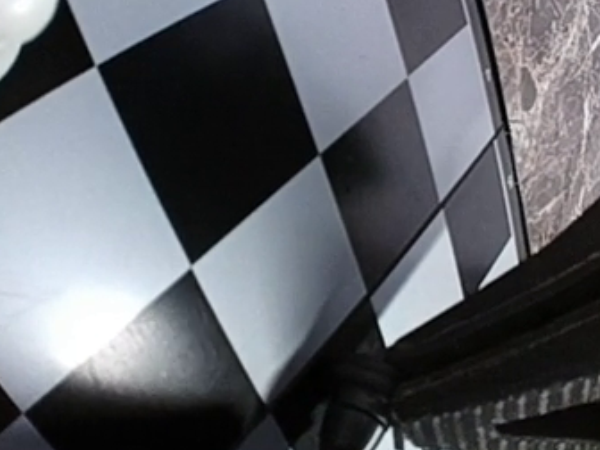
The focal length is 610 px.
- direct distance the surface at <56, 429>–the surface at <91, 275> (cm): 2
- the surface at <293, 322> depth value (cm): 11
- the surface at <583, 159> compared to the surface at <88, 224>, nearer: surface at <88, 224>
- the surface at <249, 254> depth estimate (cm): 10
